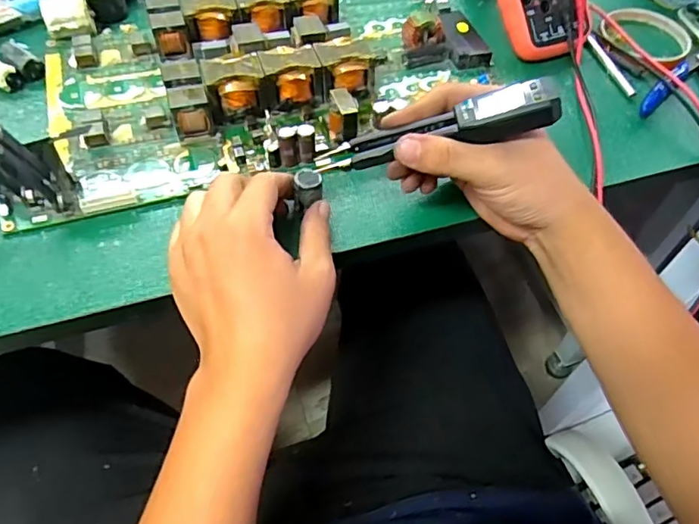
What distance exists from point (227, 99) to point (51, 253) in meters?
0.155

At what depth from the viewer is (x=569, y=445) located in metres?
0.475

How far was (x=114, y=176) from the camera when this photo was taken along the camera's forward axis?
38.3 centimetres

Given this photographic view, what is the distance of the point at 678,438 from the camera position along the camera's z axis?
0.305 m

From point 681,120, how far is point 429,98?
24.0 cm

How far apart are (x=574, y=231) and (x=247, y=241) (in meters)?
0.191

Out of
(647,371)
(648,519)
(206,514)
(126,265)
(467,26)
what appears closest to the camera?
(206,514)

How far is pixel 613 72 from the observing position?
468mm

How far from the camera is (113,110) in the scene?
1.383 ft

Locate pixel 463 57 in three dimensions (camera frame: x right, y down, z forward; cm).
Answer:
(9.6, -17.1, 45.6)

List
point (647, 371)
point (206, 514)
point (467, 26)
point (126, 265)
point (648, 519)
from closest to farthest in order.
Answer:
point (206, 514), point (647, 371), point (126, 265), point (648, 519), point (467, 26)

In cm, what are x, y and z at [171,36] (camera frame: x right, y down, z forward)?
(-13.7, -17.5, 43.9)

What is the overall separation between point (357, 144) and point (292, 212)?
0.063m

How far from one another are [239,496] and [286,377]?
0.204 feet

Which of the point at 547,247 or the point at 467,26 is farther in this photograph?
the point at 467,26

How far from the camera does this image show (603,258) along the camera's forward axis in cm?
32.2

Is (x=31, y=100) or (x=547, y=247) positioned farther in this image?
(x=31, y=100)

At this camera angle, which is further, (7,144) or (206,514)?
(7,144)

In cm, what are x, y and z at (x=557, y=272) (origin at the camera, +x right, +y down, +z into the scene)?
(13.2, 0.6, 34.1)

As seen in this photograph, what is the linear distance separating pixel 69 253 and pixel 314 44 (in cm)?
22.6

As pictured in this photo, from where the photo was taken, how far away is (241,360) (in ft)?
0.962

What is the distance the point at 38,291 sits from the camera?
0.337 metres

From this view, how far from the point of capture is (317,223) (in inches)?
13.57
